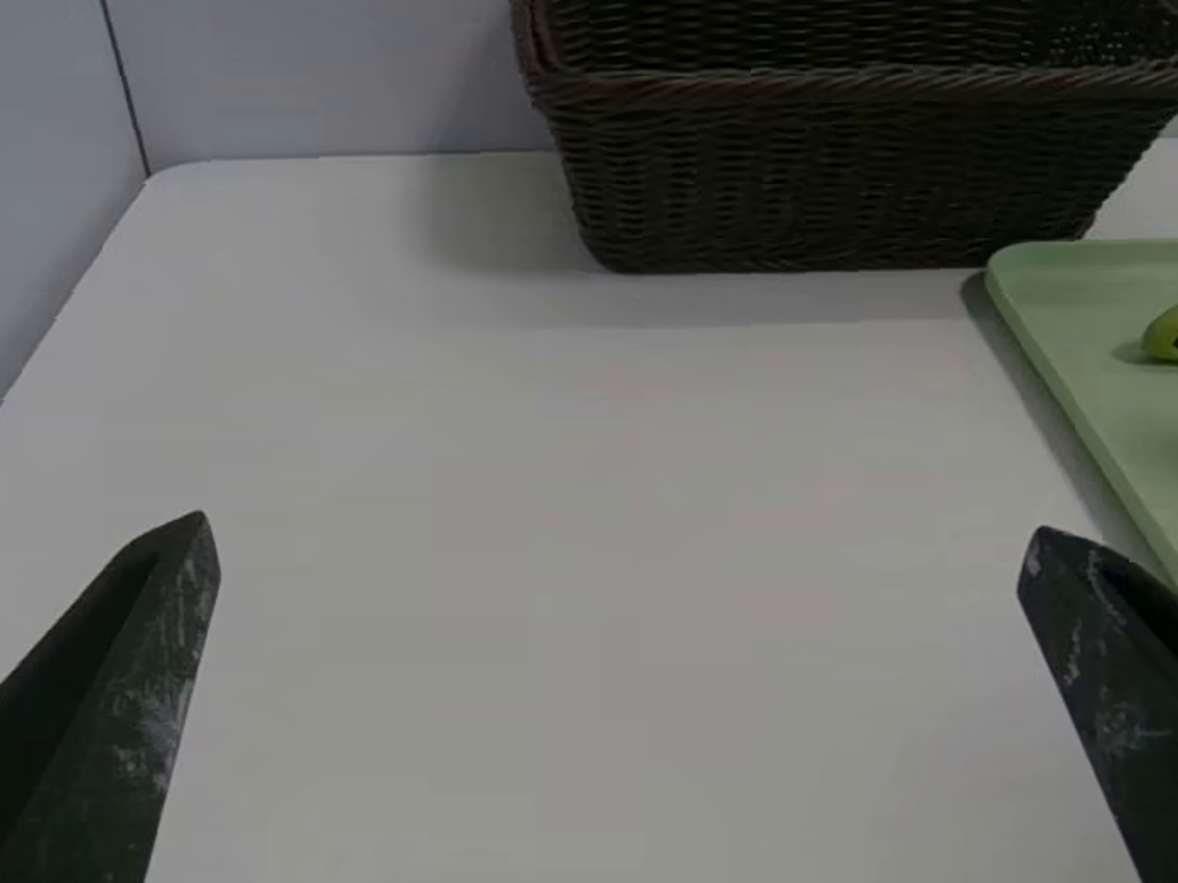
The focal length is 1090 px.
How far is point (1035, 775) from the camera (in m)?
0.293
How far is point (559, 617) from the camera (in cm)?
34.5
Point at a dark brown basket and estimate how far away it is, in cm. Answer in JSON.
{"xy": [815, 117], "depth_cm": 43.7}
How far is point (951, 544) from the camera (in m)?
0.363
